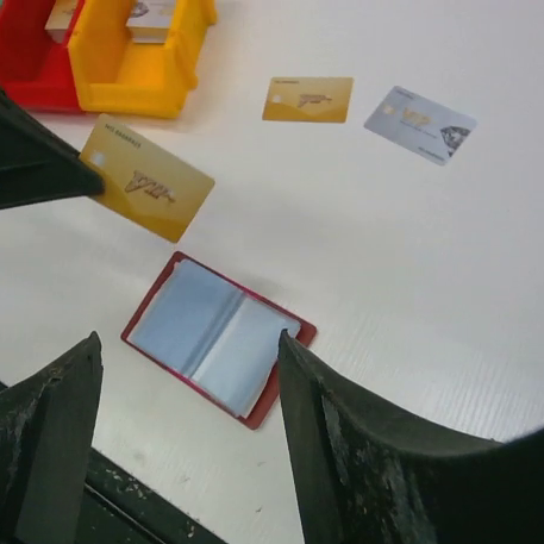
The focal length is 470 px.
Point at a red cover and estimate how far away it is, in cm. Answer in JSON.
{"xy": [261, 413], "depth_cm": 39.3}
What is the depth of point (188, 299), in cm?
43.9
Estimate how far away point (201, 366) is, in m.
0.418
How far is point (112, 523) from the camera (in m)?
0.411
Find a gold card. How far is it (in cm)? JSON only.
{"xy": [158, 191], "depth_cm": 30.7}
